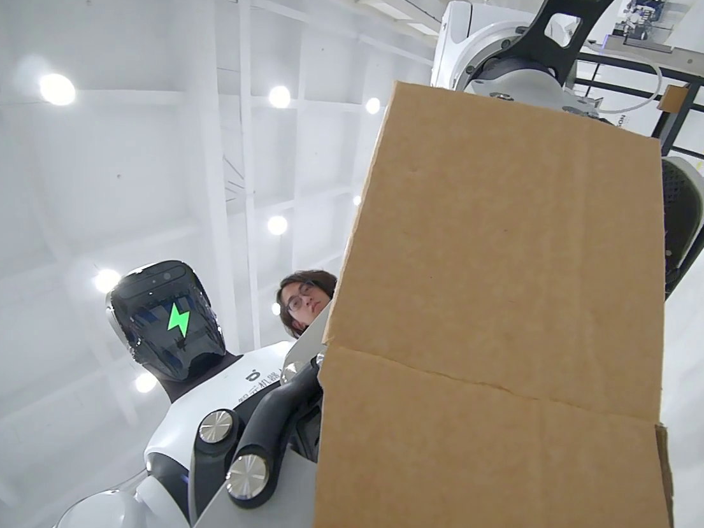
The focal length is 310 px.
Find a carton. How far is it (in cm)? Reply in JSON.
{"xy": [494, 443], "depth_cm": 5.3}
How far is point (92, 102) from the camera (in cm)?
238.0
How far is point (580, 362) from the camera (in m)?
0.06
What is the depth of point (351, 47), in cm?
395.8
